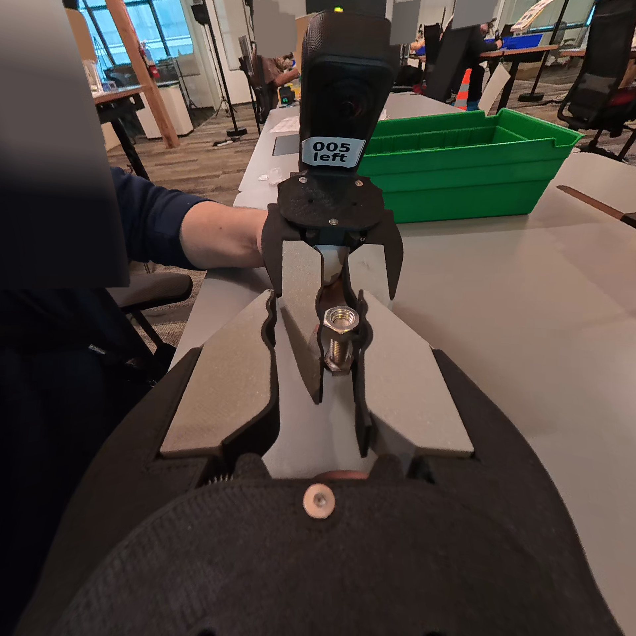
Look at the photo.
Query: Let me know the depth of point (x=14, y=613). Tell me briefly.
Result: From the viewpoint of this photo, point (x=14, y=613) is 0.20 m away.
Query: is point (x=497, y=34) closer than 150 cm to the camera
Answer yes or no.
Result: No
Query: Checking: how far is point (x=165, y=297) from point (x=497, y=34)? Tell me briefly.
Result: The distance from point (x=165, y=297) to point (x=497, y=34) is 5.37 m.
